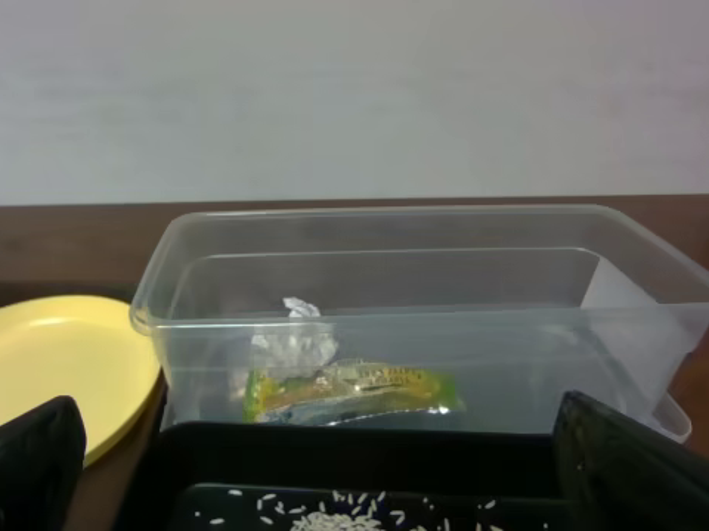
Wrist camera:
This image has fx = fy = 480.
Q1. How far do I need to slide sideways to line up with the yellow plate at (52,347)?
A1. Left: 20 cm.

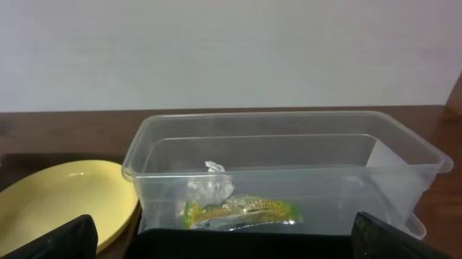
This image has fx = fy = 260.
Q2. How far do I need to slide sideways to line up with the yellow plate at (79,188)?
A2. Left: 20 cm.

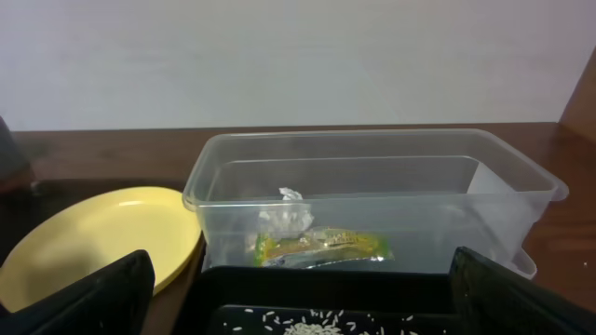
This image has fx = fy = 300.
Q3. How far do I need to slide sideways to line up with the yellow plate at (128,220)?
A3. Left: 20 cm.

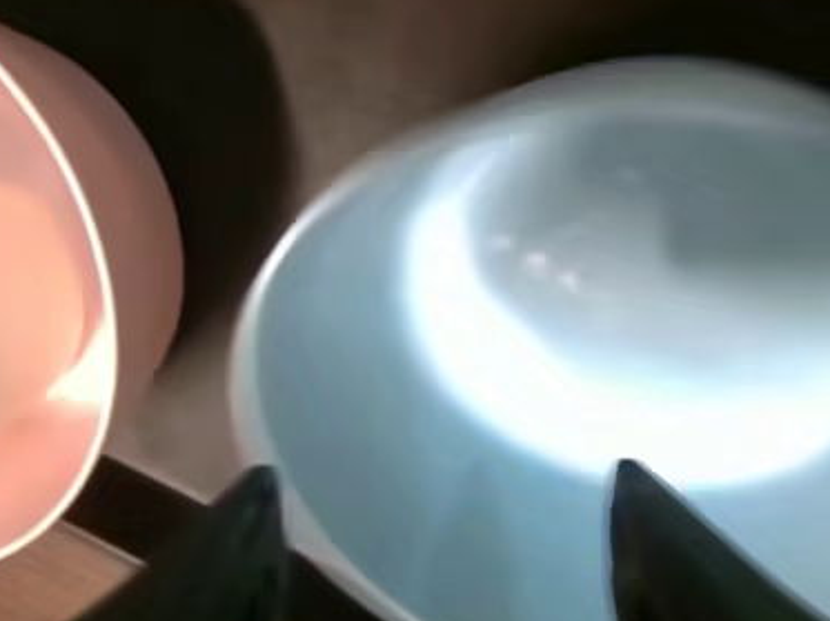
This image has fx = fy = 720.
Q4. How far do I need to slide sideways to line up with the light blue bowl at (677,270)?
A4. Right: 5 cm.

